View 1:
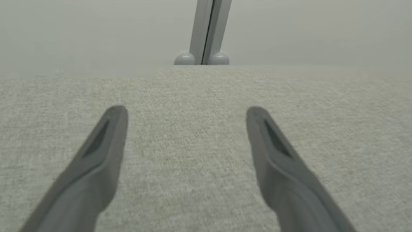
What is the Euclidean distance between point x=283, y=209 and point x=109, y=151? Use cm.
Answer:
I get 4.7cm.
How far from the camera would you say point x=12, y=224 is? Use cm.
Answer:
Somewhere near 11.5cm.
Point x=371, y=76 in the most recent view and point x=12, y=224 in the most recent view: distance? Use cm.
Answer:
Close to 30.5cm.
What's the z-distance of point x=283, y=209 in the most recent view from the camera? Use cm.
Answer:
Roughly 7.7cm from the viewpoint.
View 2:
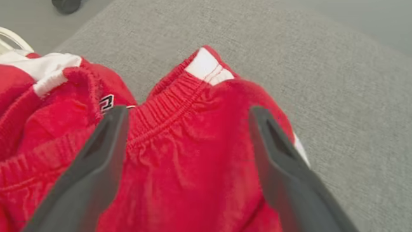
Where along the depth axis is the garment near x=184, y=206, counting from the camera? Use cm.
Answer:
I'd say 15.0cm.
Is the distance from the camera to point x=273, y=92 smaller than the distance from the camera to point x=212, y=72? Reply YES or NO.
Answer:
NO
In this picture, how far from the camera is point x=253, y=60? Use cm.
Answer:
26.7cm, roughly.
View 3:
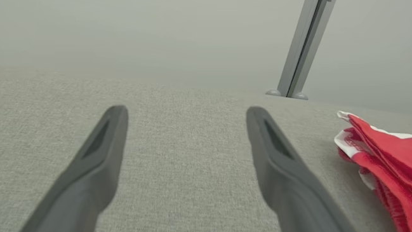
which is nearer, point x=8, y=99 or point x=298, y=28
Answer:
Point x=8, y=99 is the nearer one.
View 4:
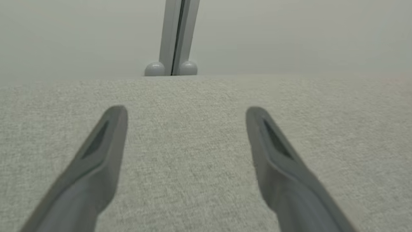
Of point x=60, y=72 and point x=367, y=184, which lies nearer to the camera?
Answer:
That would be point x=367, y=184.
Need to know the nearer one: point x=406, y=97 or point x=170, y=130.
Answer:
Looks like point x=170, y=130.
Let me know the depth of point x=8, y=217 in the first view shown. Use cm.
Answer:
Close to 11.7cm.
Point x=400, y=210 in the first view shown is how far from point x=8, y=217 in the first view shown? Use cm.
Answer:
Straight line: 16.9cm.
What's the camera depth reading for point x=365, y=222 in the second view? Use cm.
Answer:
It's about 20.4cm away.
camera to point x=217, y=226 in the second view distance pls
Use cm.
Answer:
Maybe 14.1cm.
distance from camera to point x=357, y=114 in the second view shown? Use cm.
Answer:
Roughly 25.0cm.
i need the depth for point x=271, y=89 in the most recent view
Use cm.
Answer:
Depth: 31.7cm.
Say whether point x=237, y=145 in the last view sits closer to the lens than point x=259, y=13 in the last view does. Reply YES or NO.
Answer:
YES
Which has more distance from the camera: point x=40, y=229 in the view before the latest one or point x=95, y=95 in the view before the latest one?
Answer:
Point x=95, y=95 in the view before the latest one is more distant.
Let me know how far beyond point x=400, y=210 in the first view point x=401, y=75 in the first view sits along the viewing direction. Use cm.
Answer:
Point x=401, y=75 in the first view is 16.8cm farther back.
